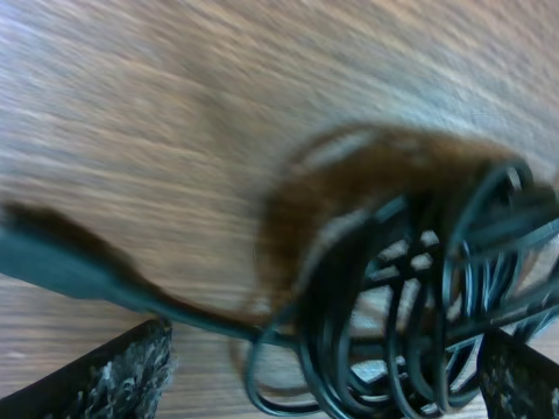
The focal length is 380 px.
Relative to the end effector, the coils at x=444, y=290 falls on the right.
The remaining forward travel before the fingers are even with the coils at x=444, y=290 is 0.8 centimeters.
To bring the jaws onto the coils at x=444, y=290 vertically in the wrist view, the gripper should travel 1.1 centimeters up.
